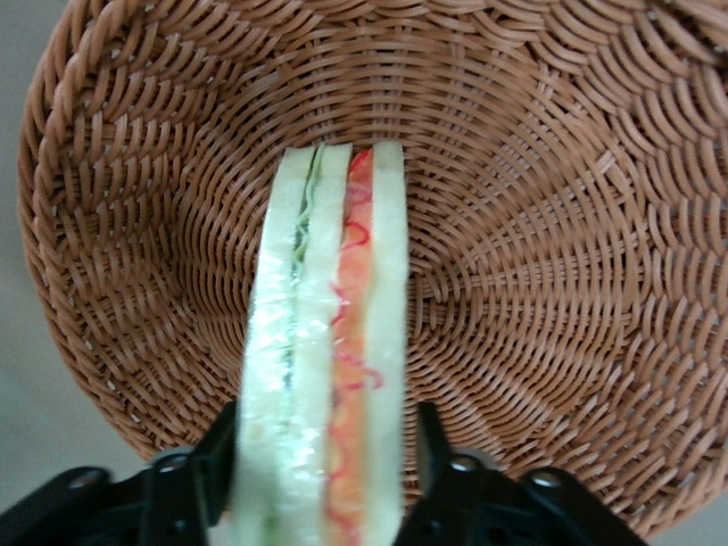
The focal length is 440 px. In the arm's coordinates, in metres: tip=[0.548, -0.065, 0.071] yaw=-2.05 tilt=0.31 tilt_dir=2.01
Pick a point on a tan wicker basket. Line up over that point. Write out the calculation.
Tan wicker basket: pixel (560, 125)
Going straight down, the gripper lands at: (334, 420)
Error right in the image ≈ 0.076 m
Error up in the image ≈ 0.099 m
Image right, in the arm's axes = (cos(yaw), sin(yaw)) = (cos(-2.05), sin(-2.05)) = (-0.461, -0.887)
Image up, in the arm's axes = (-sin(yaw), cos(yaw)) = (0.887, -0.461)
Move = error right × image right + error up × image up = 0.076 × (-0.461, -0.887) + 0.099 × (0.887, -0.461) = (0.053, -0.113) m
New position = tip + move = (0.548, -0.065) + (0.053, -0.113) = (0.601, -0.178) m
Distance to move = √(0.053² + (-0.113)²) = 0.125 m
Lined up already (within 0.02 m)? 0.125 ≥ 0.02, so no
